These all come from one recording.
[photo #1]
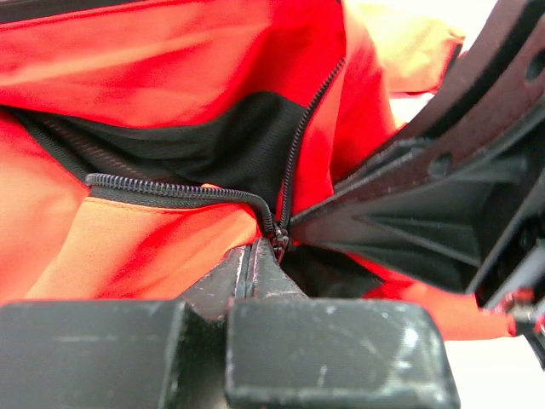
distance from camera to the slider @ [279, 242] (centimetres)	15.3
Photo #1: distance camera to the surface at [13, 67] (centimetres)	13.1
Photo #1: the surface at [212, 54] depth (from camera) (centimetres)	13.4
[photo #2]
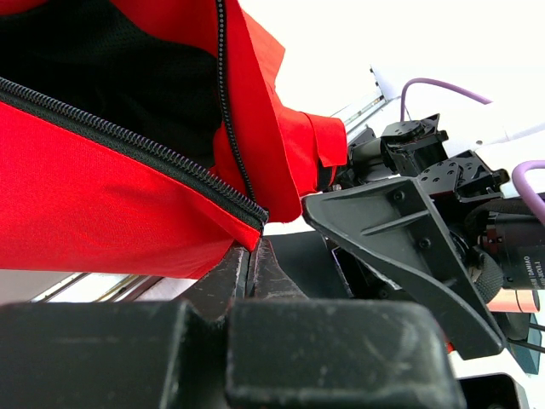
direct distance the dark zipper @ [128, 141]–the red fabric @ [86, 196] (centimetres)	3.0
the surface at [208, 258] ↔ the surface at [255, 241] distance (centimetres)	4.6
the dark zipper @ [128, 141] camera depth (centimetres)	11.1
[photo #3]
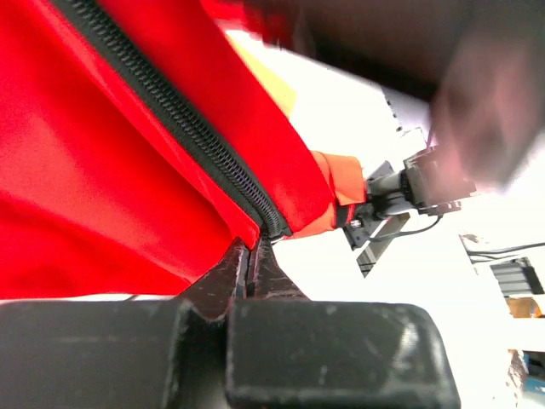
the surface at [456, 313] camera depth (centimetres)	63.0
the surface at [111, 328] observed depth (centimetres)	3.2
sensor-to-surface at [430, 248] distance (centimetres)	62.4
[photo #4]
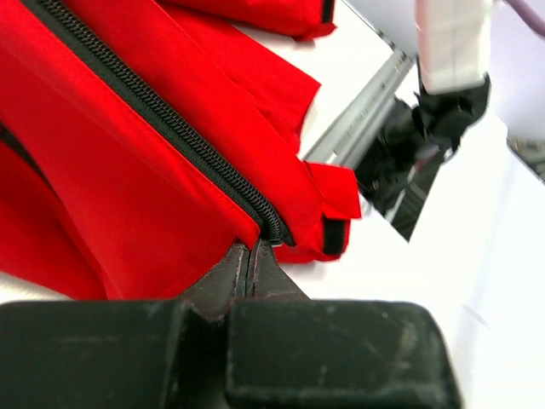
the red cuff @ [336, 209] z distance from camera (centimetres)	32.9
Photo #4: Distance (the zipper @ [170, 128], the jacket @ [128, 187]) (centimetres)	5.4
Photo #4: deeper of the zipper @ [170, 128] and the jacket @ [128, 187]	jacket
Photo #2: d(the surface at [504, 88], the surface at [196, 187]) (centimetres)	71.5
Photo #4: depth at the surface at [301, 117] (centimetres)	40.6
